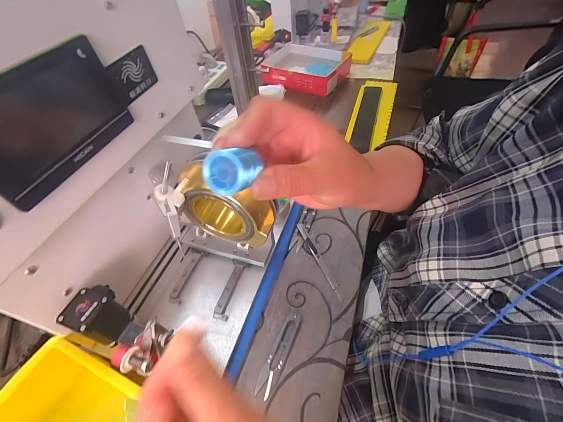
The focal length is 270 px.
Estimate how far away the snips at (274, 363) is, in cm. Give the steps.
Opposite edges: (297, 312), (256, 397)
Physical size across the line of sight ≈ 12.0 cm
Apparent size = √((297 - 256)² + (397 - 312)²) = 94 px
Distance = focal length · physical size / apparent size = 270 · 12.0 / 94 = 34.5 cm
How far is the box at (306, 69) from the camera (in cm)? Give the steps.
Opposite edges: (262, 62), (348, 75)
Physical size across the line of sight ≈ 25.4 cm
Apparent size = √((348 - 262)² + (75 - 62)²) = 87 px
Distance = focal length · physical size / apparent size = 270 · 25.4 / 87 = 78.8 cm
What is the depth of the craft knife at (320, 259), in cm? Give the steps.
Opposite edges: (297, 223), (342, 302)
Physical size across the line of sight ≈ 14.2 cm
Apparent size = √((342 - 297)² + (302 - 223)²) = 91 px
Distance = focal length · physical size / apparent size = 270 · 14.2 / 91 = 42.1 cm
